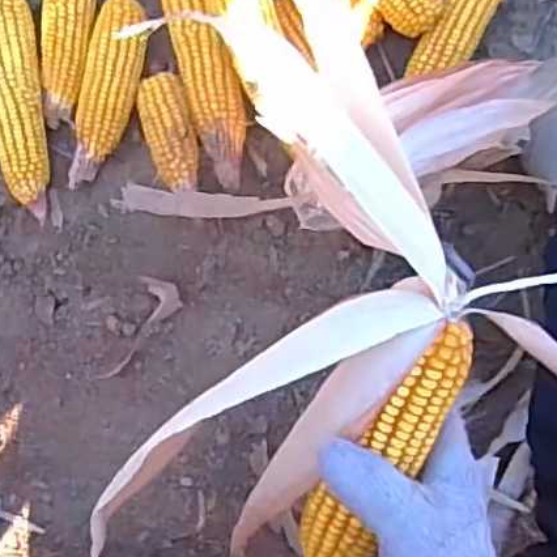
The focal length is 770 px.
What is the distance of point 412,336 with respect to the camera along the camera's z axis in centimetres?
35.7

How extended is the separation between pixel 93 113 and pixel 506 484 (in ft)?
1.613

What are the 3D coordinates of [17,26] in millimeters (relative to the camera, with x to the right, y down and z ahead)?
(-223, -215, 661)

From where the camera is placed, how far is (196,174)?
26.55 inches

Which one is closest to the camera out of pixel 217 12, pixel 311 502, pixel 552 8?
pixel 311 502

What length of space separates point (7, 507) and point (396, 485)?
439mm

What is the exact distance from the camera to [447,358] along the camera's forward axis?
1.171 feet

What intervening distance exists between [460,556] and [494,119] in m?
0.347

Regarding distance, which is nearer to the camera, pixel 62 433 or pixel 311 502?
pixel 311 502

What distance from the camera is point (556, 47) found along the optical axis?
0.740m

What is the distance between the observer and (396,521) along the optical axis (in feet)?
1.139

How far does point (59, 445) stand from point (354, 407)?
39.4 cm

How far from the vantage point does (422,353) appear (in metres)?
0.355

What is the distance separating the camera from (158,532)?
2.215ft

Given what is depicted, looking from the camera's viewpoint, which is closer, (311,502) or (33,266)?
(311,502)

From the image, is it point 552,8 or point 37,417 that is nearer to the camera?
point 37,417

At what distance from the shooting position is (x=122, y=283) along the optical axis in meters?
0.689

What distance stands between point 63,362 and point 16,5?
0.312 metres

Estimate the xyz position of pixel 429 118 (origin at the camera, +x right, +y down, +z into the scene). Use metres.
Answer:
(0.108, -0.115, 0.568)

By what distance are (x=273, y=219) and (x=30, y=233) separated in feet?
0.711

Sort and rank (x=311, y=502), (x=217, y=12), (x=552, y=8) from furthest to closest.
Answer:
1. (x=552, y=8)
2. (x=217, y=12)
3. (x=311, y=502)

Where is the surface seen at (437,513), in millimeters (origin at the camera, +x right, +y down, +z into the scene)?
(73, 108, 355)

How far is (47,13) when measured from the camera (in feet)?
2.202
